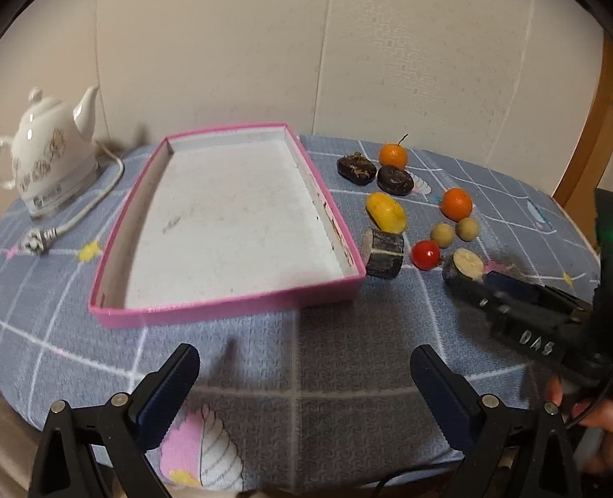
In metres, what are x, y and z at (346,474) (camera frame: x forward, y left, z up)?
(0.094, -0.022, -0.119)

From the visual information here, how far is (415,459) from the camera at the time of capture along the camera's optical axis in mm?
98

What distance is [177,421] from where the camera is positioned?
0.11 m

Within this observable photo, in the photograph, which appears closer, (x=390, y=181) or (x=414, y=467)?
(x=414, y=467)

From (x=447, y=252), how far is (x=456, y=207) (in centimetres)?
6.3

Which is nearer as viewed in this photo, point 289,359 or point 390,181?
point 289,359

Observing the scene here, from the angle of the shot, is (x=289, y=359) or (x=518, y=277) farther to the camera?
(x=518, y=277)

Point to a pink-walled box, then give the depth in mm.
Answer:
(227, 301), 138 mm

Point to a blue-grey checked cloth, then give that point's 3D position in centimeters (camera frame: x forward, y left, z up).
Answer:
(306, 346), at (14.9, 0.0, -6.0)

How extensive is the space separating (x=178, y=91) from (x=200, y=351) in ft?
1.31

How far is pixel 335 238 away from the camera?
201 millimetres

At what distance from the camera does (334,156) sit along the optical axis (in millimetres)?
342

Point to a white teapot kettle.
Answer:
[48, 152]

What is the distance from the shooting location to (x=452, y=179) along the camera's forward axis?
350 mm

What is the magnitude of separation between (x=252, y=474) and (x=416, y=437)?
97 mm

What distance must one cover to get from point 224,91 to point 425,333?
41.9 centimetres

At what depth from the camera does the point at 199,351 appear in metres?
0.14

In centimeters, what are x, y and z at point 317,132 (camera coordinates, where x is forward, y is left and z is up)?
(40.6, -1.9, 20.1)

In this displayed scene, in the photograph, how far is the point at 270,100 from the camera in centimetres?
35.7

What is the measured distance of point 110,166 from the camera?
307 millimetres
